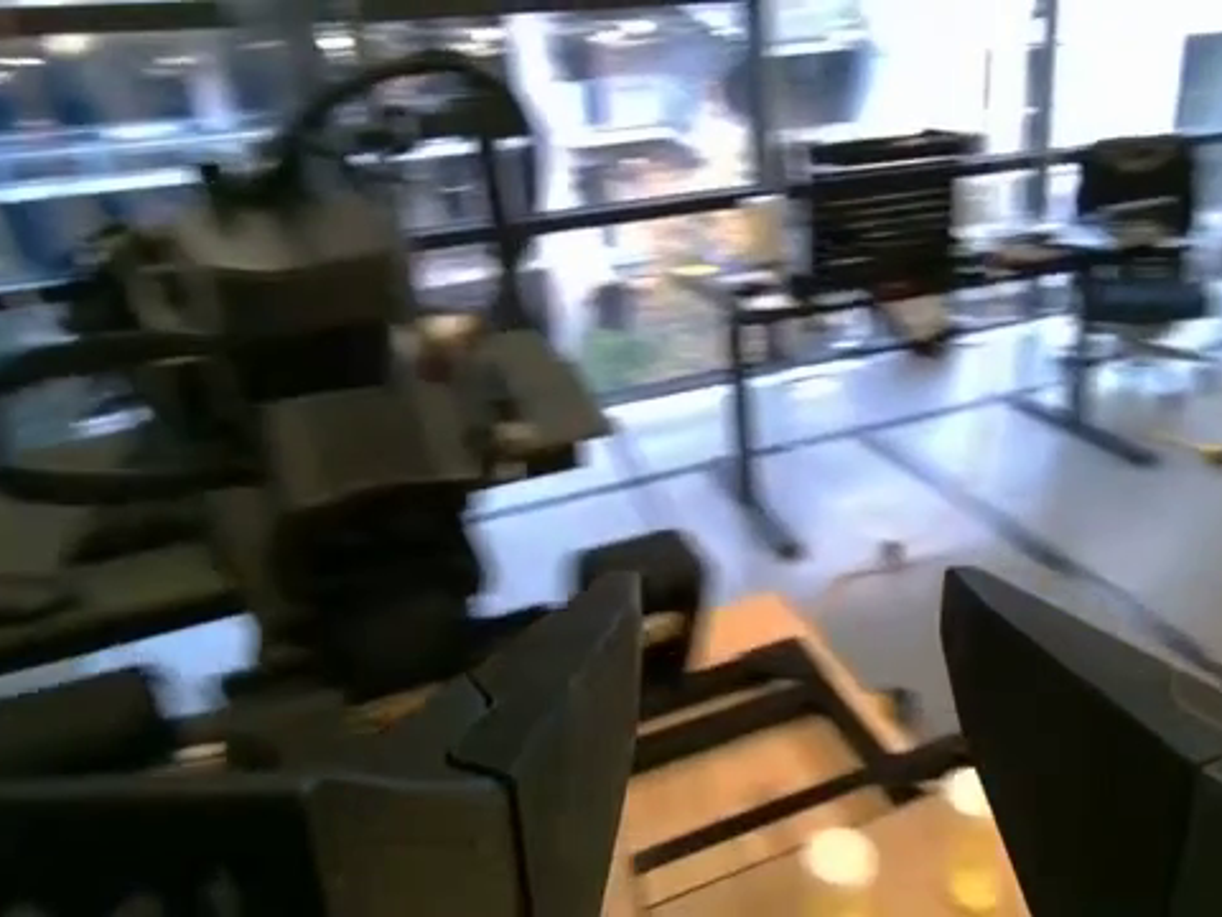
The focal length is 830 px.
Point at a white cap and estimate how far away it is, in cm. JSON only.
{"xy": [838, 857], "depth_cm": 31.8}
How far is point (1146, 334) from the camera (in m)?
3.534
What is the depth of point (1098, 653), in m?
0.079
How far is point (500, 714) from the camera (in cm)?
6.7
